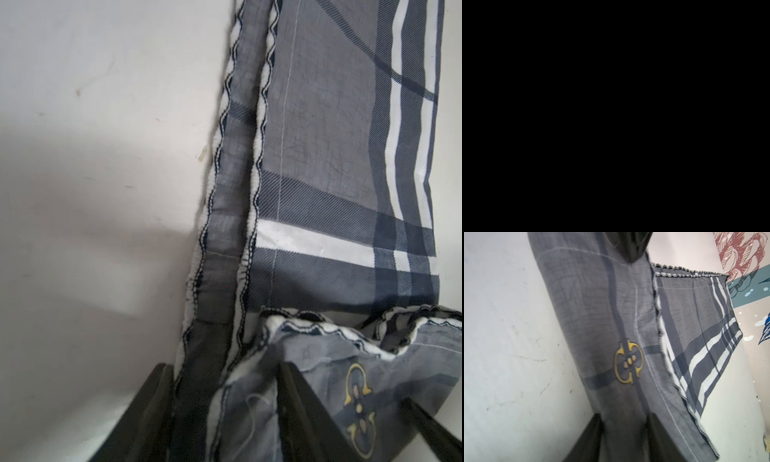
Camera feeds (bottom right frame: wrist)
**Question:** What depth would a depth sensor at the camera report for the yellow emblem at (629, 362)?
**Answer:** 10.1cm

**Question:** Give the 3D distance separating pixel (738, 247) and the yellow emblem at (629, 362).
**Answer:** 58.2cm

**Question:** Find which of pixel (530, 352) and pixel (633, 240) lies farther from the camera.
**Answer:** Pixel (633, 240)

